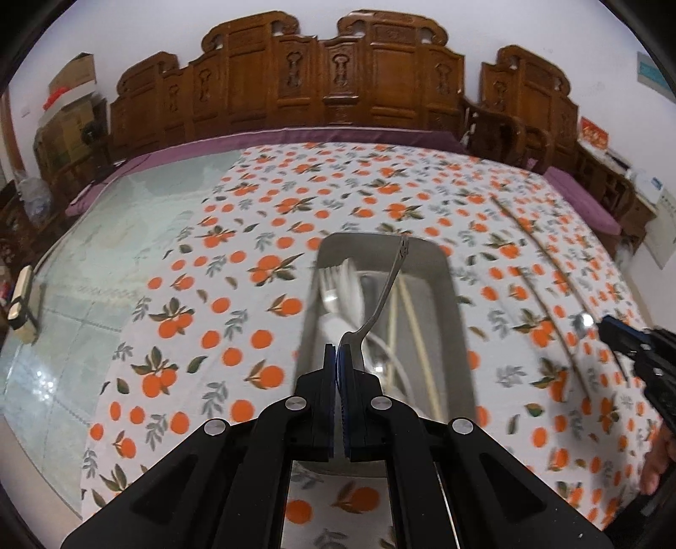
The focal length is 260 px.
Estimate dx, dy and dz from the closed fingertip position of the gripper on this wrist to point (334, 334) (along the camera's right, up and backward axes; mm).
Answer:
(-2, -6, -92)

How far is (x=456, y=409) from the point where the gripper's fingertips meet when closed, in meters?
0.118

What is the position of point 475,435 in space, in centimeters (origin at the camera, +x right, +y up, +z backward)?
(4.0, -4.3, -5.9)

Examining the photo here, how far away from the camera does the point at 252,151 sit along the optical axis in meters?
0.555

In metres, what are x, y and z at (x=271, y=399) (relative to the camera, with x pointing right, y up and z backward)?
(-0.056, -0.094, -0.199)

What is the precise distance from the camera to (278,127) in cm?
106.5

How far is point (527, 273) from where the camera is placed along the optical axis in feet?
0.953

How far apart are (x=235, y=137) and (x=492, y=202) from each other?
113.1 cm

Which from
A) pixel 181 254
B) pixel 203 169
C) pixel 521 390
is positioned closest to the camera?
pixel 521 390

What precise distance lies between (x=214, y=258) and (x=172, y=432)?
21.7cm

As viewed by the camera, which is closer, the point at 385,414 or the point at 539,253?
the point at 385,414

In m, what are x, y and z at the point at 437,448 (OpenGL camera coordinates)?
(0.030, -0.048, -0.063)

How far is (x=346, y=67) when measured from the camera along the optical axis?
2.893ft

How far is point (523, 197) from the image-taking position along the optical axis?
0.439 metres

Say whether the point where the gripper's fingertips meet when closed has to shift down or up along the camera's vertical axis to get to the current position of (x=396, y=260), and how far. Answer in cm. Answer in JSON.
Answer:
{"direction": "up", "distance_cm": 6.2}

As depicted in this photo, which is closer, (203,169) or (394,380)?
(394,380)

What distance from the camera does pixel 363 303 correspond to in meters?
0.241

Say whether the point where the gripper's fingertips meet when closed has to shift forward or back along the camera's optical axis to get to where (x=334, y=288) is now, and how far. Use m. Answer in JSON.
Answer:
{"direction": "forward", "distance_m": 0.112}

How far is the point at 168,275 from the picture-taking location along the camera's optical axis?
0.290 meters

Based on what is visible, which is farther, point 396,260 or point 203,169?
point 203,169

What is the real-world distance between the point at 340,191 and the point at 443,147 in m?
0.781

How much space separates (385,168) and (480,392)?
1.419ft

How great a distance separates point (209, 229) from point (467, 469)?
15.70 inches

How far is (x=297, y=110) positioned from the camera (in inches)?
40.08

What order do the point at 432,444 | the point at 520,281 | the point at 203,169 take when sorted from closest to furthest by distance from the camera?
the point at 432,444, the point at 520,281, the point at 203,169

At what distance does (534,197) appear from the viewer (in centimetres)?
44.7

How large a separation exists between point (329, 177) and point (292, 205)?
0.359 ft
